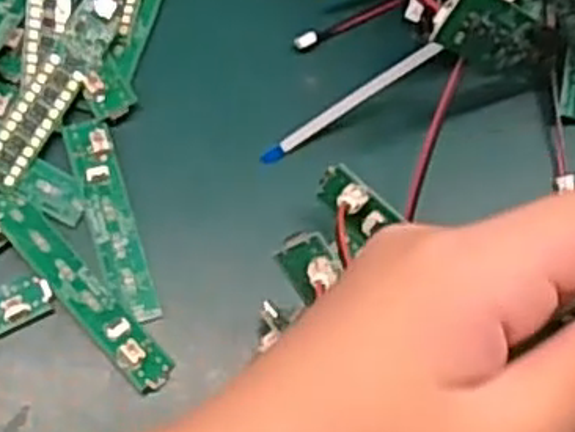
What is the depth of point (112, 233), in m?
0.36
